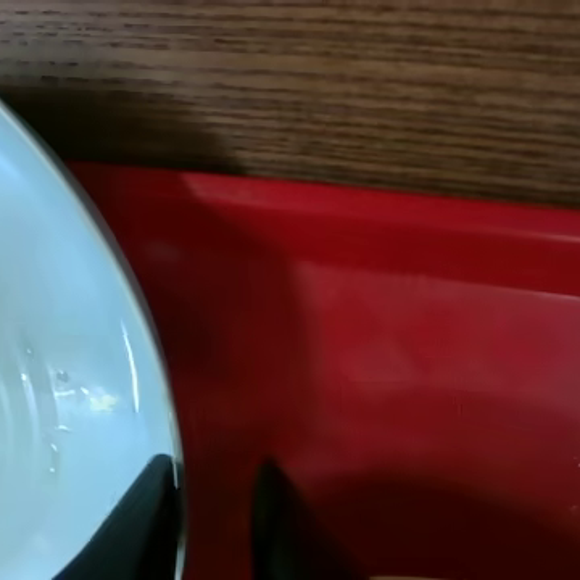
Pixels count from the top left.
<question>In its own camera frame, must the tool tip rise or drop to point straight at the red tray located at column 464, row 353?</question>
<answer>Up</answer>
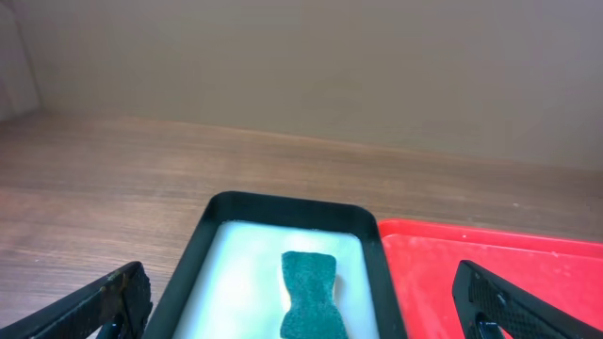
<question>In its own camera frame, must the tool tip rise or drop to point straight at the small black-rimmed tray located at column 222, row 301?</question>
<answer>Down</answer>
